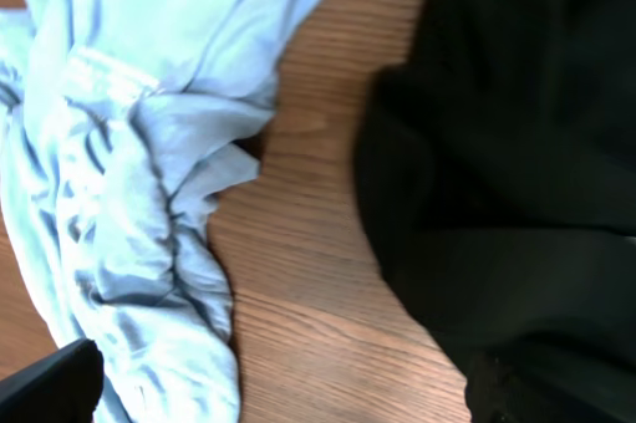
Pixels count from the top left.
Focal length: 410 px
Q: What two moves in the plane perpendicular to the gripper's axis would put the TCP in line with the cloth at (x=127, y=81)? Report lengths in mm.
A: left: 92, up: 42
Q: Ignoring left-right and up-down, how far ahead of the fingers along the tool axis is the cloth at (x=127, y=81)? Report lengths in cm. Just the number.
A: 17.1
